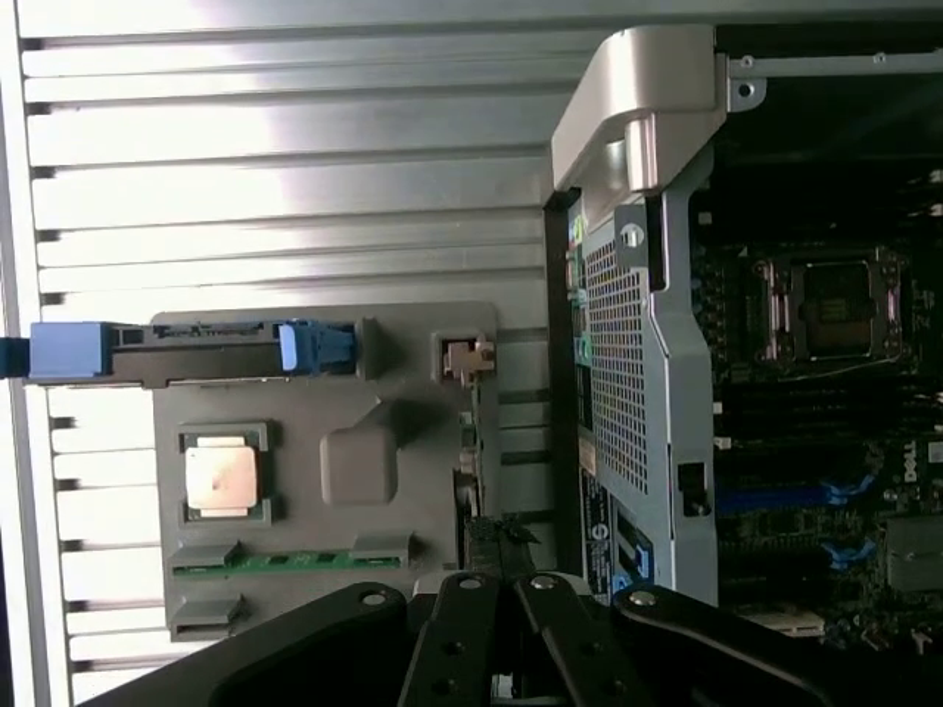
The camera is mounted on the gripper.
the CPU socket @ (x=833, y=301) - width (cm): 8.6
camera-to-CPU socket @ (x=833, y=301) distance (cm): 36.0
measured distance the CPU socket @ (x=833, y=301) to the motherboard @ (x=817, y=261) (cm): 2.7
